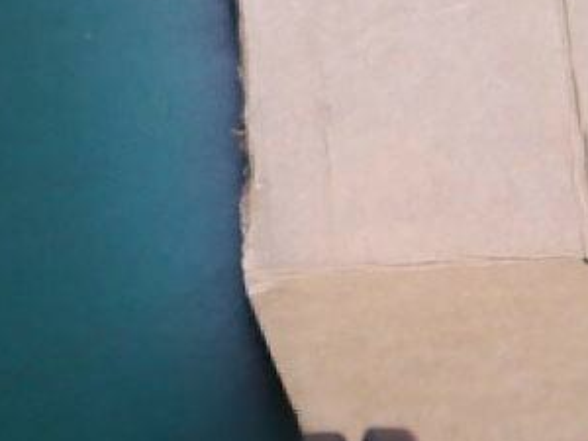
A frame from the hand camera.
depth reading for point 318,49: 28.6 cm
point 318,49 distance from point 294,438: 11.2 cm
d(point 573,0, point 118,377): 17.2 cm
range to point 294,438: 26.2 cm
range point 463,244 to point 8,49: 14.1 cm
